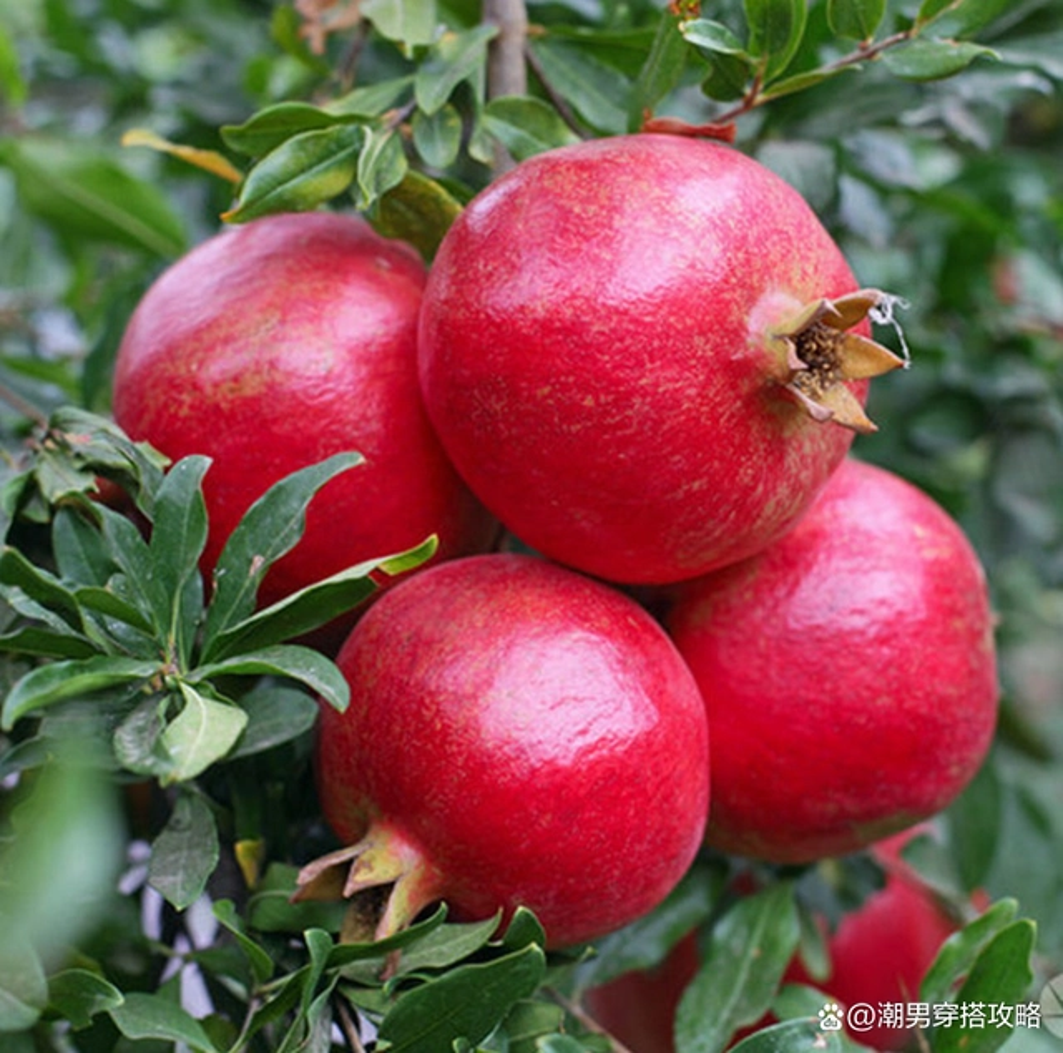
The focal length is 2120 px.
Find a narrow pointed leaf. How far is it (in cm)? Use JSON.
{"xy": [264, 543], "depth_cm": 43.5}
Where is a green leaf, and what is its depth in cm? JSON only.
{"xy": [316, 603], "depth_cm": 42.9}
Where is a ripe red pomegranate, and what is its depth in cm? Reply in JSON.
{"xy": [643, 354], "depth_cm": 43.4}
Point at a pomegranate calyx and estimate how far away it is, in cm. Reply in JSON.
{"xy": [374, 876], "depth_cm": 44.1}
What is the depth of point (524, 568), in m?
0.47
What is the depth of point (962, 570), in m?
0.51
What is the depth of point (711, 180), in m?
0.45
